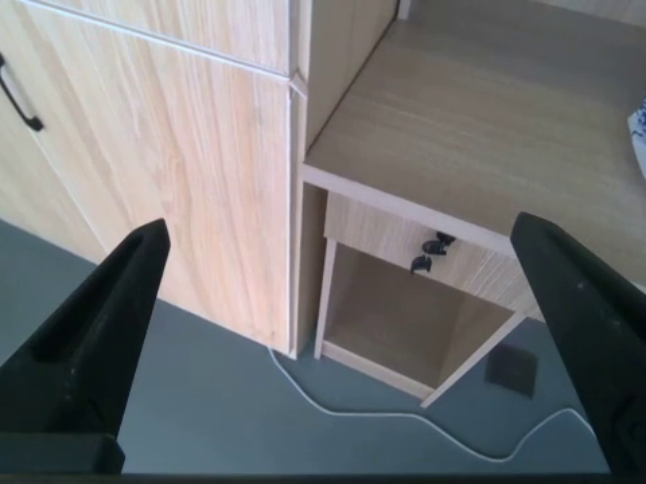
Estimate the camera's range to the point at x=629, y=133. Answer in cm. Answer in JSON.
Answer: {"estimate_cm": 54.7}
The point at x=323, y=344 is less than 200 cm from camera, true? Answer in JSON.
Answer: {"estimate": true}
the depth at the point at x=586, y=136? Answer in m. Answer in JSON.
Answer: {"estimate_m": 0.539}
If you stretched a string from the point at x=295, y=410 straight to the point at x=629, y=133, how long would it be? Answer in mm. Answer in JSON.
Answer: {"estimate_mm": 813}
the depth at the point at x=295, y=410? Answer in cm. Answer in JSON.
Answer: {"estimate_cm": 100.5}
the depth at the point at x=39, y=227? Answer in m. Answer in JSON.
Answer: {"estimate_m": 1.025}
